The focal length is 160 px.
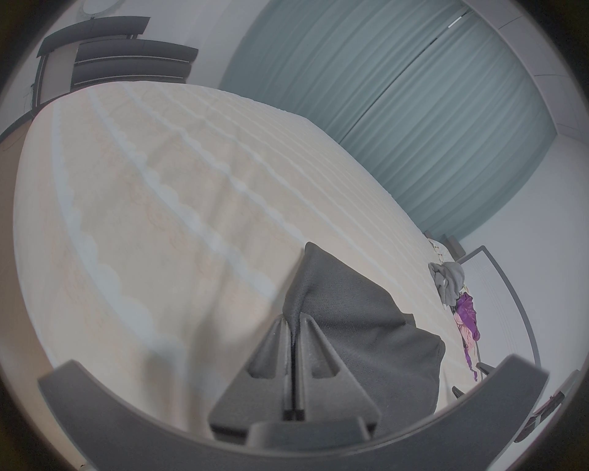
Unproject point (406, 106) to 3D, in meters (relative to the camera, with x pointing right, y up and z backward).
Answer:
(0.964, 1.111, -0.957)

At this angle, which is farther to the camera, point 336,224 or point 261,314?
point 336,224

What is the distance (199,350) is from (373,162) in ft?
5.482

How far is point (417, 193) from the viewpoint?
51.28 inches

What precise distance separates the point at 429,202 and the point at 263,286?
1847mm

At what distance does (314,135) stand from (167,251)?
79.1cm

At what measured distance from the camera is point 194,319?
8.0 cm

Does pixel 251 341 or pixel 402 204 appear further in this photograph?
pixel 402 204

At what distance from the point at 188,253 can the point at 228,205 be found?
0.208 feet

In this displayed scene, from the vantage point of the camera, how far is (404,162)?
1.216m

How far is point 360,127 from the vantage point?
1.208 m

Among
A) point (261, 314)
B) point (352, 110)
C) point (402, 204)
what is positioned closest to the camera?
point (261, 314)

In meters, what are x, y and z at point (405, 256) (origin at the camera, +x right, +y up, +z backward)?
(0.319, -0.060, -0.400)

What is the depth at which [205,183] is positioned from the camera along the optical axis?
0.145 metres

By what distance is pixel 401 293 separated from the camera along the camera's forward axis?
0.256 metres

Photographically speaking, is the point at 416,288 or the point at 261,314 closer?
the point at 261,314

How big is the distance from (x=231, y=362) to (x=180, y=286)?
0.057m

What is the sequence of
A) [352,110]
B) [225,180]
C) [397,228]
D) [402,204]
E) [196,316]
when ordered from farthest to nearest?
[402,204] → [352,110] → [397,228] → [225,180] → [196,316]

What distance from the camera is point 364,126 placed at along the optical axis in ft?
3.909

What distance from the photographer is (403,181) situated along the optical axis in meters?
1.304

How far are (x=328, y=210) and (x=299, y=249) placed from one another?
0.121m

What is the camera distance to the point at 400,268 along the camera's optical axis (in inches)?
12.49

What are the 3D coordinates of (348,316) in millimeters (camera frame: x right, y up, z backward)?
(48, -72, -129)
